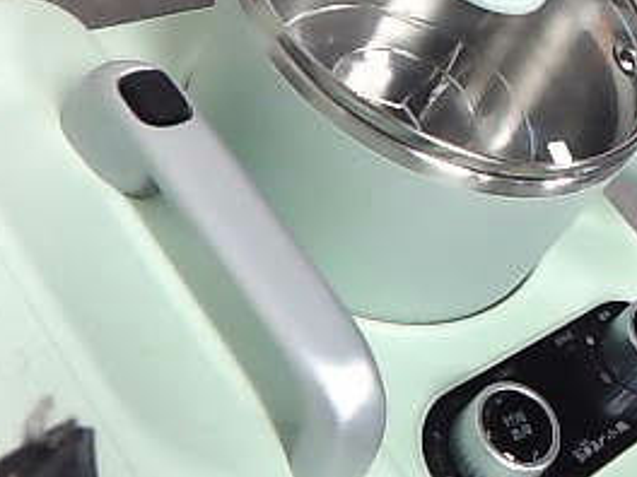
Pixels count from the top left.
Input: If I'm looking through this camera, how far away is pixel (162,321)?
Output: 32.2 centimetres.
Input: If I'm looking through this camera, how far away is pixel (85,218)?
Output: 33.6 centimetres.
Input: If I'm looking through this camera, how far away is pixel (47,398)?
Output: 30.1 centimetres.
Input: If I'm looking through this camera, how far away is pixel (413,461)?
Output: 36.0 centimetres.
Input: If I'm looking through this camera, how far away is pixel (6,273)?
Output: 32.0 centimetres.
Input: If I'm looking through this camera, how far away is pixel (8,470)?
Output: 11.3 centimetres.
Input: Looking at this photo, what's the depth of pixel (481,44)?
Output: 36.9 centimetres.
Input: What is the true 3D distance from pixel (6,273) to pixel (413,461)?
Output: 13.9 centimetres.
